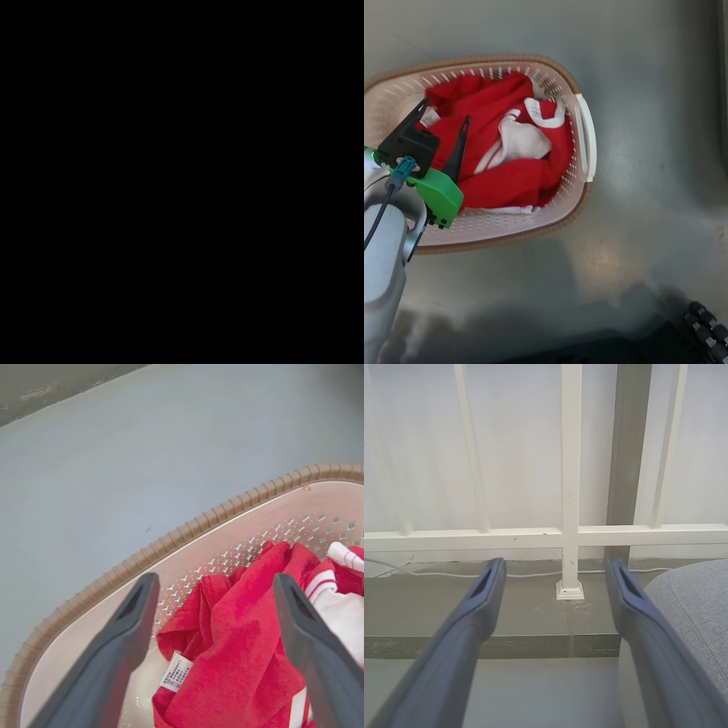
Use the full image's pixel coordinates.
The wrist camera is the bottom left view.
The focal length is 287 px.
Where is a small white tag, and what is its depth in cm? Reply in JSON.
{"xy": [176, 671], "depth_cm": 21.3}
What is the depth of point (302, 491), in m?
0.190
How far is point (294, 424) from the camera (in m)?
0.399
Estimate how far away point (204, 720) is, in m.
0.191
